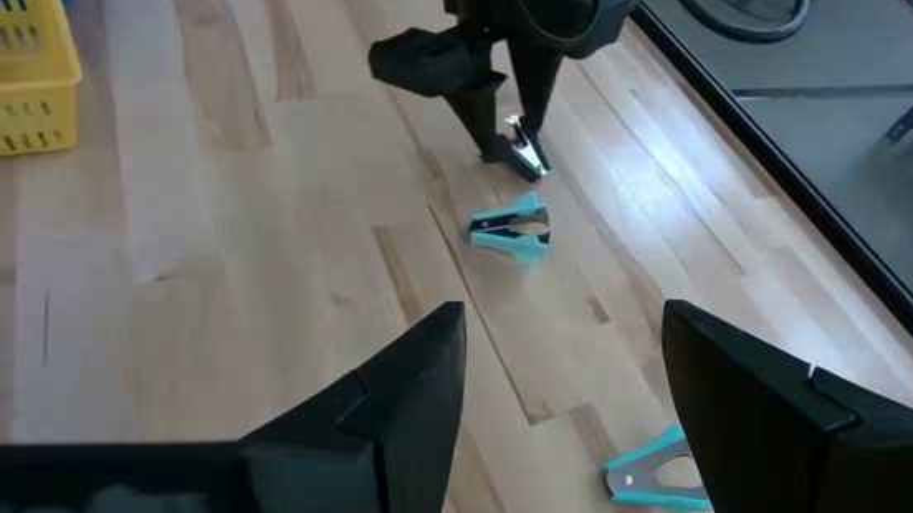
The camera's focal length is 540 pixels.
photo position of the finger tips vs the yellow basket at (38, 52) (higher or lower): Lower
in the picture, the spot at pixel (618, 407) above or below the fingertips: Below
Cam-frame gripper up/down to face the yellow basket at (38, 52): Up
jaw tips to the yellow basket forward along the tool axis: 27.0 cm
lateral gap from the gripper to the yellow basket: Left by 32.7 cm
